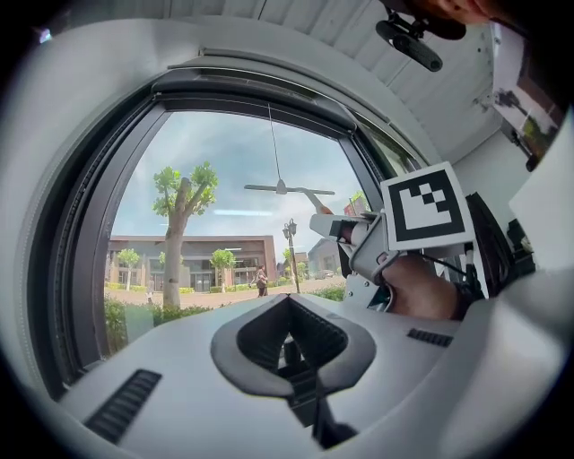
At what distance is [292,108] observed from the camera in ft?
1.322

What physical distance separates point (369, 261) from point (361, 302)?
0.048 meters

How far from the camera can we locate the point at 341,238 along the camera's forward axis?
150mm

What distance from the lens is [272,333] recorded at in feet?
0.260

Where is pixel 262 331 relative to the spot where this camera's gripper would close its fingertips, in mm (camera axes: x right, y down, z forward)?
(-23, 10, -39)

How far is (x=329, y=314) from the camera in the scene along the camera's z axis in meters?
0.071

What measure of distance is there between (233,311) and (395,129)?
1.983 meters

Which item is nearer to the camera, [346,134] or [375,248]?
[375,248]

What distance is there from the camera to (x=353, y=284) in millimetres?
128

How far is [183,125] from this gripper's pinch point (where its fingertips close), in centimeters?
56.2

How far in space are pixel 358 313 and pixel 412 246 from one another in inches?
2.31

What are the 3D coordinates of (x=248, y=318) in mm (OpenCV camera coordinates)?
(-22, 51, 67)

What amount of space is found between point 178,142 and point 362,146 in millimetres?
674

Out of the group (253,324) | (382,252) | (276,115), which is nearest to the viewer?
(253,324)

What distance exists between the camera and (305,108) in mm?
416

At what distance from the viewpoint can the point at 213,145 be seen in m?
0.334

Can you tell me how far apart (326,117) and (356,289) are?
2.042 ft

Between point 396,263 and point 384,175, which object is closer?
point 396,263

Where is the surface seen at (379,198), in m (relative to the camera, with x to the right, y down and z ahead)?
(0.327, -0.106, 0.419)

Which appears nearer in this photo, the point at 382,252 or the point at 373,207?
the point at 382,252

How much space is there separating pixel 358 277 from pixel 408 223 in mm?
73

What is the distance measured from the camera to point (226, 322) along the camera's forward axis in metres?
0.062

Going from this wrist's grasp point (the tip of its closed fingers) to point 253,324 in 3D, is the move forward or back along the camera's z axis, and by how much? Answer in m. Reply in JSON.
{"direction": "back", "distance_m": 0.044}

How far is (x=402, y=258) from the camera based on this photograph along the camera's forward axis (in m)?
0.095

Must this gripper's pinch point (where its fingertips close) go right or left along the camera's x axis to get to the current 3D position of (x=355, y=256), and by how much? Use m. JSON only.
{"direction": "right", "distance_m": 0.054}

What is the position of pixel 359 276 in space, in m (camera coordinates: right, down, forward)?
(0.074, 0.049, 0.125)

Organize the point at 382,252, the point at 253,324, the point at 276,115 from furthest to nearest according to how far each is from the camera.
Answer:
the point at 276,115 → the point at 382,252 → the point at 253,324
